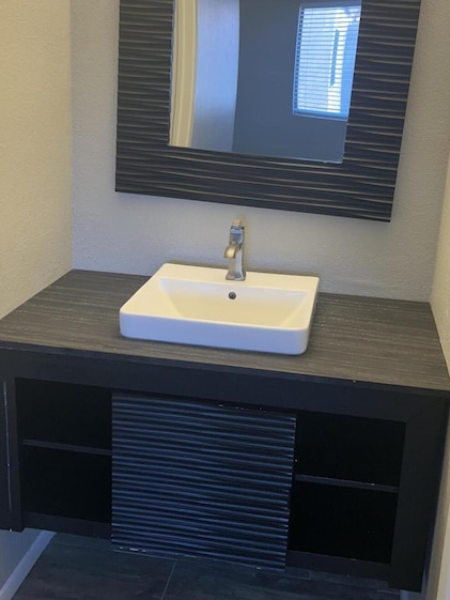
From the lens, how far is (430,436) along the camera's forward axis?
1.51 meters

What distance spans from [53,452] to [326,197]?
100 cm

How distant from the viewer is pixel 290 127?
186cm

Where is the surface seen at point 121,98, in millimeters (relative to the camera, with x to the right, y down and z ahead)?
(-306, -593, 1932)

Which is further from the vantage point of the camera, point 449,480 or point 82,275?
point 82,275

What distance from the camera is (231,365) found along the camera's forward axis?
1.53 metres

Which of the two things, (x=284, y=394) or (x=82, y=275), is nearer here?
(x=284, y=394)

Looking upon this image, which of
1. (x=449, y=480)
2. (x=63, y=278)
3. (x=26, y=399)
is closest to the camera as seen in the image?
(x=449, y=480)

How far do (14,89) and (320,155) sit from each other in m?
0.84

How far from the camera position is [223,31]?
5.93 ft

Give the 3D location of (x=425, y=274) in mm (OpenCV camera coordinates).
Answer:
(596, -76, 1944)

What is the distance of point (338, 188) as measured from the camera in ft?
6.17

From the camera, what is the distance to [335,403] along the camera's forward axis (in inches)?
60.0

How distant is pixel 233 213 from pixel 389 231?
1.53 ft

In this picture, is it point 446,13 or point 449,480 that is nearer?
point 449,480

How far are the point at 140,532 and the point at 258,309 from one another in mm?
643

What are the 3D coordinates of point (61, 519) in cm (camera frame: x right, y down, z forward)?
(-41, 55, 176)

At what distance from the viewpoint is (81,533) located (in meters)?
1.77

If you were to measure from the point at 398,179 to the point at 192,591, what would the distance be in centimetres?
134

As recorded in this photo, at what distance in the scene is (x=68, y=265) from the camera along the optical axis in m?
2.12

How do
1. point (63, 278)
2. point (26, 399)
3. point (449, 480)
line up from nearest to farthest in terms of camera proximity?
point (449, 480), point (26, 399), point (63, 278)

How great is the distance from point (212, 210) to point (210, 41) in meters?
0.49

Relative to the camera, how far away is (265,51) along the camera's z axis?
180cm
